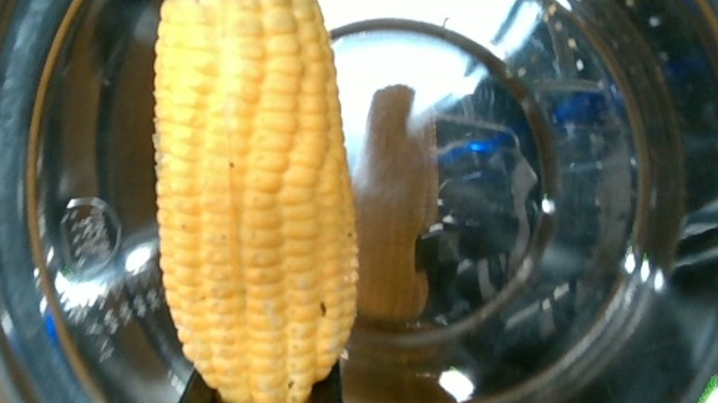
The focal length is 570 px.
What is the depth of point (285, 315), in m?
0.12
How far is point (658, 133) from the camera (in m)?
0.19
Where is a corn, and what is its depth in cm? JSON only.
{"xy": [254, 205], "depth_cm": 11.5}
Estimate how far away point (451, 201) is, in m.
0.22
